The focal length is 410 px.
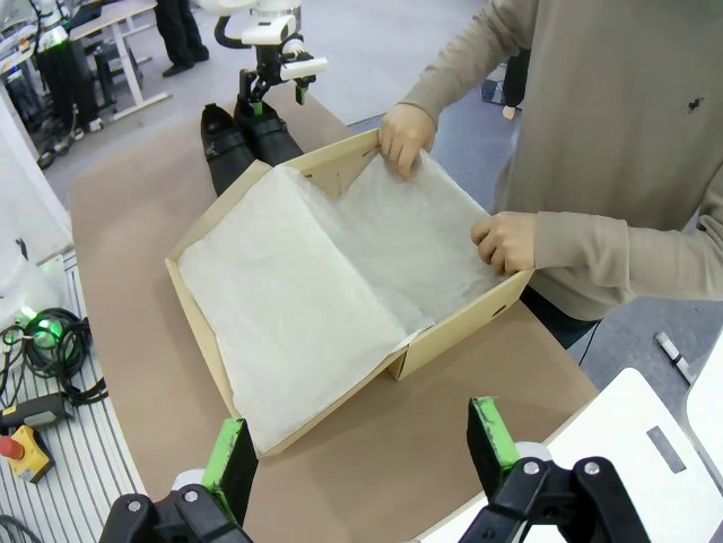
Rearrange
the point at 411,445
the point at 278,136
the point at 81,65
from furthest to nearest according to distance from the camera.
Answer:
the point at 81,65, the point at 278,136, the point at 411,445

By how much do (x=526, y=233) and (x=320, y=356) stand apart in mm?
287

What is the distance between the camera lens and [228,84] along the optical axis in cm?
220.2

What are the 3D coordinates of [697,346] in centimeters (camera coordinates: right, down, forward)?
(124.1, 22.6, 111.3)

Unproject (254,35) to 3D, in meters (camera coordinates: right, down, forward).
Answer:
(-0.143, -0.352, 0.499)

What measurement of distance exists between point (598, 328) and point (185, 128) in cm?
137.5

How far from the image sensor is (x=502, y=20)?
0.498 metres

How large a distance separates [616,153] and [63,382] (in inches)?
36.59

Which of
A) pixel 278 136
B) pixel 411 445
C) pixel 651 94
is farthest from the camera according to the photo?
pixel 278 136

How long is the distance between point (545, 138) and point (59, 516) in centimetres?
96.3

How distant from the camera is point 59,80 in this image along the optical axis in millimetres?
1795

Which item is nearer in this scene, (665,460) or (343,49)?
(665,460)

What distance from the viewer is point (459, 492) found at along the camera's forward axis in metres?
0.444

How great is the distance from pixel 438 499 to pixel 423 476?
0.035 metres

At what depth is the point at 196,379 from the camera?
21.11 inches

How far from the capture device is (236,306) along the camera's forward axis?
1.849 ft

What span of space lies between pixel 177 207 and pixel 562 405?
28.61 inches

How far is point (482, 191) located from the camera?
5.811 feet

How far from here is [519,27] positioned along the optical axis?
0.488 metres

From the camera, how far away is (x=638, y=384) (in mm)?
362

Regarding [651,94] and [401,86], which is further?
[401,86]

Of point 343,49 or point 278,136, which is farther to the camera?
point 343,49

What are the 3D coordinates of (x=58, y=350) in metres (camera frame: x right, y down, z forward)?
(-0.559, 0.123, 0.627)
